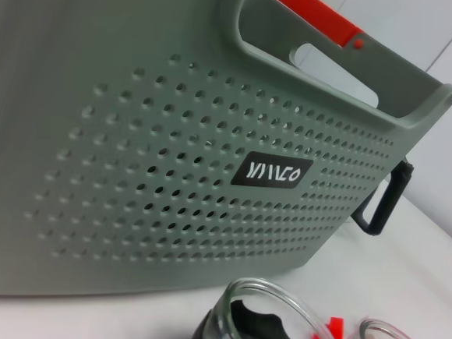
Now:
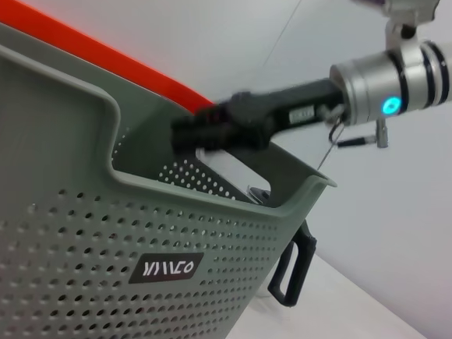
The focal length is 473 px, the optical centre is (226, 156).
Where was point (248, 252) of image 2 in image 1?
[356, 167]
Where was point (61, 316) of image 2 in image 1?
[156, 210]
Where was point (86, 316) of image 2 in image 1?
[181, 215]
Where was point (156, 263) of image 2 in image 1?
[262, 164]
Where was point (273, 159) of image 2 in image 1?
[386, 67]
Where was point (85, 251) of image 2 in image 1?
[190, 138]
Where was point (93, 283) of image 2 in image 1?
[194, 178]
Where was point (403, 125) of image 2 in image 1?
out of view
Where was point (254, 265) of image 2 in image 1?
[358, 184]
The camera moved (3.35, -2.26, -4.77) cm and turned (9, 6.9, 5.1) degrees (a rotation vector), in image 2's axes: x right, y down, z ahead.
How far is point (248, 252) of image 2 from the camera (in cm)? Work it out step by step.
In image 1: (356, 167)
Lens distortion: small
Corrected for the turn = (356, 167) rotated by (-9, -6.9, -5.1) degrees = (302, 232)
Parallax in x = 302 - 248 = 54 px
Pixels from centre = 302 - 226 = 76 px
Depth = (focal length · move right - pixels from centre · move ahead) / parallax = (473 · 3.35 - 76 · (-4.77)) / 54 = (1584.55 - (-362.52)) / 54 = 1947.07 / 54 = 36.1 cm
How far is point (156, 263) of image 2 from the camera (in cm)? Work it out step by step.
In image 1: (262, 164)
Lens distortion: small
Corrected for the turn = (262, 164) rotated by (-9, -6.9, -5.1) degrees = (209, 238)
Parallax in x = 209 - 156 = 53 px
Pixels from centre = 209 - 226 = -17 px
Depth = (focal length · move right - pixels from centre · move ahead) / parallax = (473 · 3.35 - (-17) · (-4.77)) / 53 = (1584.55 - 81.09) / 53 = 1503.46 / 53 = 28.4 cm
